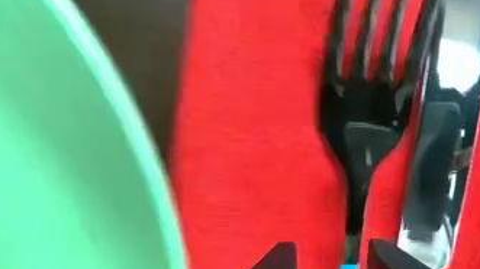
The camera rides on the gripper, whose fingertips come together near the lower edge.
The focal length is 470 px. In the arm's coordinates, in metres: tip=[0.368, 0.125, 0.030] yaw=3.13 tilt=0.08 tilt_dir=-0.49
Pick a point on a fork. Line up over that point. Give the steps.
Fork: at (367, 96)
Going straight down, the gripper lands at: (327, 206)
Error right in the image ≈ 0.010 m
Error up in the image ≈ 0.033 m
Image right, in the arm's axes = (cos(yaw), sin(yaw)) = (cos(3.13), sin(3.13)) = (-1.000, 0.012)
Image up, in the arm's axes = (-sin(yaw), cos(yaw)) = (-0.012, -1.000)
Move = error right × image right + error up × image up = 0.010 × (-1.000, 0.012) + 0.033 × (-0.012, -1.000) = (-0.010, -0.033) m
Goal = tip + move = (0.368, 0.125) + (-0.010, -0.033) = (0.358, 0.092) m
Distance to move = √((-0.010)² + (-0.033)²) = 0.034 m
Lined up before moving (within 0.02 m)? 0.034 ≥ 0.02, so no
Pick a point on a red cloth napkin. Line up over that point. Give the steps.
Red cloth napkin: at (257, 184)
Going straight down, the gripper lands at: (327, 206)
Error right in the image ≈ -0.021 m
Error up in the image ≈ 0.006 m
Image right, in the arm's axes = (cos(yaw), sin(yaw)) = (cos(3.13), sin(3.13)) = (-1.000, 0.012)
Image up, in the arm's axes = (-sin(yaw), cos(yaw)) = (-0.012, -1.000)
Move = error right × image right + error up × image up = -0.021 × (-1.000, 0.012) + 0.006 × (-0.012, -1.000) = (0.021, -0.006) m
Goal = tip + move = (0.368, 0.125) + (0.021, -0.006) = (0.389, 0.119) m
Distance to move = √(0.021² + (-0.006)²) = 0.022 m
Lined up before moving (within 0.02 m)? 0.022 ≥ 0.02, so no
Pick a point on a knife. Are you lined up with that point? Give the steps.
Knife: at (460, 62)
Going straight down, the gripper lands at: (327, 206)
Error right in the image ≈ 0.034 m
Error up in the image ≈ 0.041 m
Image right, in the arm's axes = (cos(yaw), sin(yaw)) = (cos(3.13), sin(3.13)) = (-1.000, 0.012)
Image up, in the arm's axes = (-sin(yaw), cos(yaw)) = (-0.012, -1.000)
Move = error right × image right + error up × image up = 0.034 × (-1.000, 0.012) + 0.041 × (-0.012, -1.000) = (-0.034, -0.041) m
Goal = tip + move = (0.368, 0.125) + (-0.034, -0.041) = (0.334, 0.084) m
Distance to move = √((-0.034)² + (-0.041)²) = 0.053 m
Lined up (within 0.02 m)? 0.053 ≥ 0.02, so no
